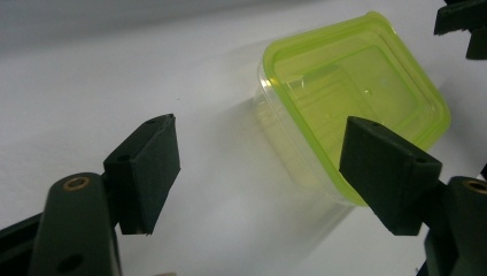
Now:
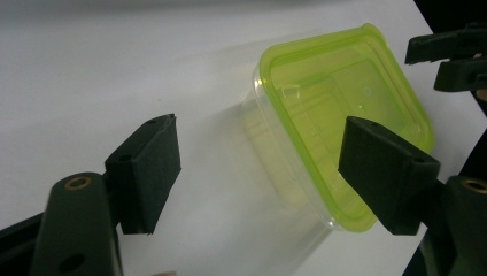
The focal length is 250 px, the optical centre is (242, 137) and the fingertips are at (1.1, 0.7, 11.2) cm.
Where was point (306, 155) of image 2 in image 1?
[316, 144]
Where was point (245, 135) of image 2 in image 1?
[258, 126]
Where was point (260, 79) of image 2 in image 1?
[264, 74]
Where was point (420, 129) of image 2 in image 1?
[435, 108]
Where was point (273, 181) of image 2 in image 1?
[287, 167]
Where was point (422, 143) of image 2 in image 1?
[436, 122]
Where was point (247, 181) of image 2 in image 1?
[261, 168]
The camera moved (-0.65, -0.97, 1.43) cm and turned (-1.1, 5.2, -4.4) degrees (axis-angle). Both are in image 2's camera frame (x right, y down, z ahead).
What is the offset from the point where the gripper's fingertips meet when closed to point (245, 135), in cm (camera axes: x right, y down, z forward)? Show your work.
Match in image 1: (258, 126)
Lens distortion: small
Without the rotation = (258, 126) rotated by (1.1, -5.2, 4.4) degrees = (236, 122)
Parallax in y = 122 - 135 = -13 px
Pixels from centre = 122 - 137 = -15 px
Depth = (focal length × move down - pixels from centre × move ahead) / parallax = (250 × (-0.97) - (-15) × 1.43) / (-13) = (-242.5 - (-21.45)) / (-13) = -221.05 / (-13) = 17.0 cm
Right of the camera = (x - centre x) × depth / focal length = (245 - 242) × 17.0 / 250 = 0.2 cm
Down from the camera = (y - centre y) × depth / focal length = (135 - 137) × 17.0 / 250 = -0.1 cm
From the fingertips = (right, down, depth) - fingertips = (0.2, -0.1, 17.0) - (1.1, 0.7, 11.2) = (-0.9, -0.8, 5.8) cm
Would closing now pinch that exact spot? no
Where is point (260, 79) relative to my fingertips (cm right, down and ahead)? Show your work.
Match in image 1: (264, 74)
Lens distortion: small
Without the rotation = (264, 74) rotated by (1.1, -5.2, 4.4) degrees = (246, 70)
Parallax in x = 246 - 260 = -14 px
Pixels from centre = 246 - 242 = 4 px
Depth = (focal length × move right - pixels from centre × move ahead) / parallax = (250 × (-0.65) - 4 × 1.43) / (-14) = (-162.5 - 5.72) / (-14) = -168.22 / (-14) = 12.0 cm
Right of the camera = (x - centre x) × depth / focal length = (260 - 242) × 12.0 / 250 = 0.9 cm
Down from the camera = (y - centre y) × depth / focal length = (79 - 137) × 12.0 / 250 = -2.8 cm
From the fingertips = (right, down, depth) - fingertips = (0.9, -2.8, 12.0) - (1.1, 0.7, 11.2) = (-0.2, -3.5, 0.8) cm
Would closing now pinch that exact spot? no
